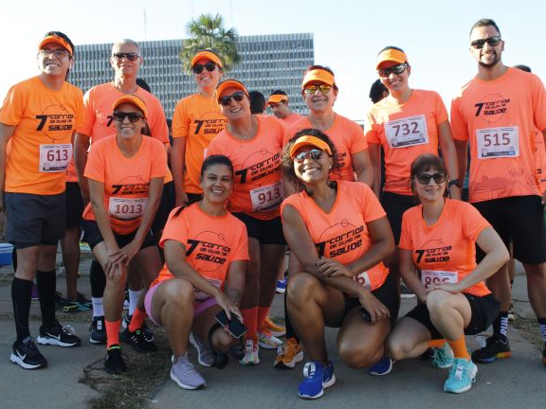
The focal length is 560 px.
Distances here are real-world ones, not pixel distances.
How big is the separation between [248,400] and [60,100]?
227 centimetres

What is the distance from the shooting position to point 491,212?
3.51m

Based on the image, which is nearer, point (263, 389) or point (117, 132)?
point (263, 389)

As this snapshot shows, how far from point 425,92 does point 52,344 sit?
3.06m

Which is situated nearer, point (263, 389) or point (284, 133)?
point (263, 389)

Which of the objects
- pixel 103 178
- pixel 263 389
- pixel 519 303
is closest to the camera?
pixel 263 389

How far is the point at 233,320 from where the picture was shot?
10.3 ft

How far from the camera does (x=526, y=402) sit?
8.91ft

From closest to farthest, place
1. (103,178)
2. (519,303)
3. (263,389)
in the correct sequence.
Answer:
(263,389)
(103,178)
(519,303)

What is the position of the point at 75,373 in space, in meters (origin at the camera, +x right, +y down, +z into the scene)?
(-1.12, 0.96, 3.17)

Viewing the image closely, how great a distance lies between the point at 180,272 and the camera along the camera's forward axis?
323 centimetres

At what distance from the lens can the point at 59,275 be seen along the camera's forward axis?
6703 mm

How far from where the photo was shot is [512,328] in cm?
406

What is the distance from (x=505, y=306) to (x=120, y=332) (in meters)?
2.61

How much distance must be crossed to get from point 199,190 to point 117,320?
1370 millimetres

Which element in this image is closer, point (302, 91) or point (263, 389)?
point (263, 389)

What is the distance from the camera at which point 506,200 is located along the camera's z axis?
346 centimetres

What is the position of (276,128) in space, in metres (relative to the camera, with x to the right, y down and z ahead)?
(0.02, -0.52, 3.84)

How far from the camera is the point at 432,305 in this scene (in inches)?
117

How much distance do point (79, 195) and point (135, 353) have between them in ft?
5.54

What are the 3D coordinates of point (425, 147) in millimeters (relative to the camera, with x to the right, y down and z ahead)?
(1035, -390, 3805)

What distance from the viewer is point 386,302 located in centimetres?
324

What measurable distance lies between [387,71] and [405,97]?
22 centimetres
